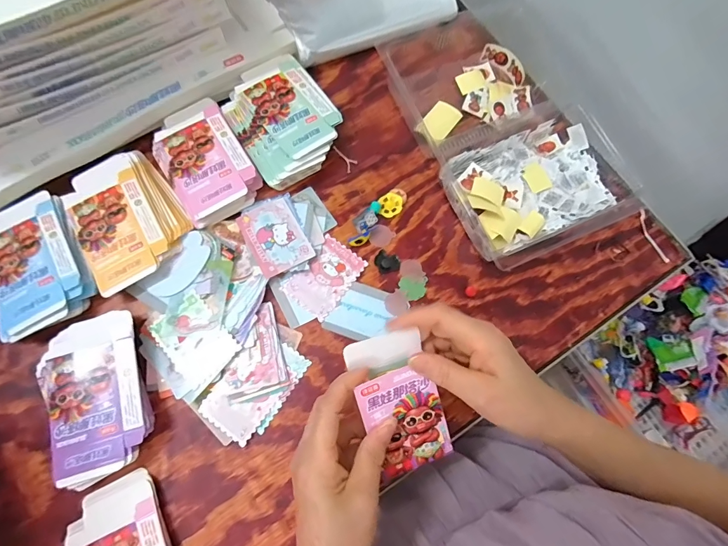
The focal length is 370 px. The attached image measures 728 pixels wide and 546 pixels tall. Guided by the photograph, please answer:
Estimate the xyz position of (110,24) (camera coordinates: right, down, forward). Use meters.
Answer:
(-0.252, -0.247, 0.371)

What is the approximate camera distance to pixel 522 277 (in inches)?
17.68

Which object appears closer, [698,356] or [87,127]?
[87,127]

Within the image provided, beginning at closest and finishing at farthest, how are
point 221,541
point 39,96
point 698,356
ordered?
point 221,541
point 39,96
point 698,356

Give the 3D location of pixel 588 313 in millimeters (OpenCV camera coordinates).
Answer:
(262, 47, 436)

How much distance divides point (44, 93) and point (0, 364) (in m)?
0.291

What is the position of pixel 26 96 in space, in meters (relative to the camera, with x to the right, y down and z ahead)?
(-0.351, -0.184, 0.388)

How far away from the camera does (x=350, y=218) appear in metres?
0.458

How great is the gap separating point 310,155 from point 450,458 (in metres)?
0.374

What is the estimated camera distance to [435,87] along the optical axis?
52.3cm

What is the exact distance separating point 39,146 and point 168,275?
20.8cm

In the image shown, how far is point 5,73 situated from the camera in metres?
0.356

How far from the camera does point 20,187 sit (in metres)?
0.423

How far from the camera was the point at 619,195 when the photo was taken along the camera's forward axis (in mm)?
453

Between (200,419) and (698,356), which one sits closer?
(200,419)

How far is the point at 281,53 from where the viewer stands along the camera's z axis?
19.27 inches

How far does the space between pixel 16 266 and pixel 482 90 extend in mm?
596

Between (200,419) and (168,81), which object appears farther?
(168,81)

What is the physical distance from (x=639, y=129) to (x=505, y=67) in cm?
45.7

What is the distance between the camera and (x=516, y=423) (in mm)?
272

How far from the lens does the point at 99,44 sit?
1.251 ft

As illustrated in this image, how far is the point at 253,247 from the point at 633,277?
0.453 metres

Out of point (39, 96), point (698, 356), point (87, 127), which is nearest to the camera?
point (39, 96)
